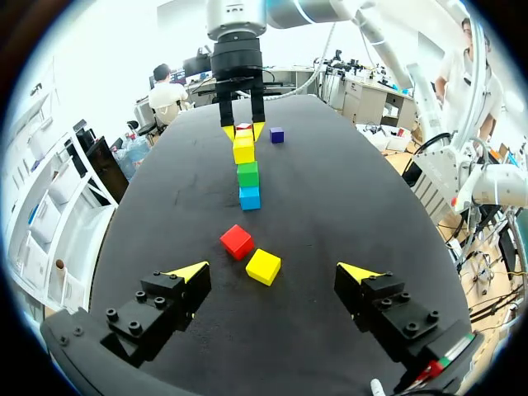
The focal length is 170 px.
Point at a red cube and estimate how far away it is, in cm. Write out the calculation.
Pixel: (237, 241)
Opposite edges: (228, 251), (247, 232)
Apparent size = sqrt((247 - 228)^2 + (251 - 232)^2) = 27 px
Actual size ≈ 3.4 cm
Depth = focal length * actual size / apparent size = 170 * 3.4 / 27 = 21.4 cm
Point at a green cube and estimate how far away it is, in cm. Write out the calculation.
Pixel: (248, 171)
Opposite edges: (246, 163), (249, 186)
Apparent size = sqrt((249 - 246)^2 + (186 - 163)^2) = 23 px
Actual size ≈ 3.6 cm
Depth = focal length * actual size / apparent size = 170 * 3.6 / 23 = 26.6 cm
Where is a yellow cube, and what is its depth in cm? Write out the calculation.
Pixel: (262, 267)
Opposite edges: (250, 259), (277, 273)
Apparent size = sqrt((277 - 250)^2 + (273 - 259)^2) = 30 px
Actual size ≈ 3.5 cm
Depth = focal length * actual size / apparent size = 170 * 3.5 / 30 = 19.8 cm
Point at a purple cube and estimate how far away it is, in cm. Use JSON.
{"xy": [275, 132], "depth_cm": 39.9}
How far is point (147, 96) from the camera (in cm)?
183.8
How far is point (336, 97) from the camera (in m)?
2.05
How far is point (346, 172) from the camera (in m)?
0.34
